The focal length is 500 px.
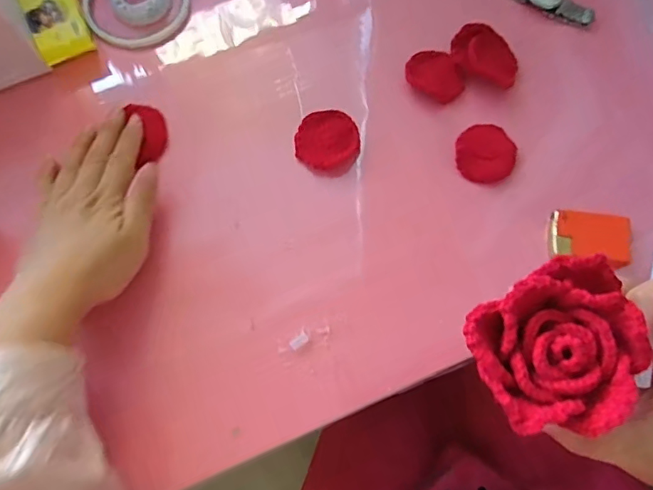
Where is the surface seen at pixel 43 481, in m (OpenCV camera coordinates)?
(-0.149, 0.126, 0.266)

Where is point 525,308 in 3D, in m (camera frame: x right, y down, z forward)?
(0.090, 0.029, 0.217)

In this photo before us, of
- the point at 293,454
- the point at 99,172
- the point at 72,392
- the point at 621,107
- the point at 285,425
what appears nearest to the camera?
the point at 72,392

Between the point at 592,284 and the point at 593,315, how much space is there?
16mm

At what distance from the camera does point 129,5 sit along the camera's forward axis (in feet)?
1.472

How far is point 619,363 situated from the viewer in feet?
0.667

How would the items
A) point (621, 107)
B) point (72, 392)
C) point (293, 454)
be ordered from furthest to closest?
point (293, 454)
point (621, 107)
point (72, 392)

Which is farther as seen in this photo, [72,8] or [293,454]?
[293,454]

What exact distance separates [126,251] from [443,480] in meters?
0.373

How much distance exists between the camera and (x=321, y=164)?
0.398 metres

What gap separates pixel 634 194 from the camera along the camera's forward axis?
0.775 metres

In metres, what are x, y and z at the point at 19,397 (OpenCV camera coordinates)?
(-0.170, 0.086, 0.286)

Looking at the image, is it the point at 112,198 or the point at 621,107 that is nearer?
the point at 112,198

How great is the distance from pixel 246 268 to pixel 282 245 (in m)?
0.080

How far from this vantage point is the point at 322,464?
1.923ft

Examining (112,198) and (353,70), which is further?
(353,70)

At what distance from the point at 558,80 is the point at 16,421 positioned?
842 mm

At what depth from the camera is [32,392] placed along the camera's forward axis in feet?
0.955

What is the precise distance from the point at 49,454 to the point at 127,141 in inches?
9.24

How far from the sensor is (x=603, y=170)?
805 mm

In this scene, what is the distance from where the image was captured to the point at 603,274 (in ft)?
0.715

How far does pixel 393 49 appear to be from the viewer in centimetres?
93.6

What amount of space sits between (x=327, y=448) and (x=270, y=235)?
41.6 centimetres
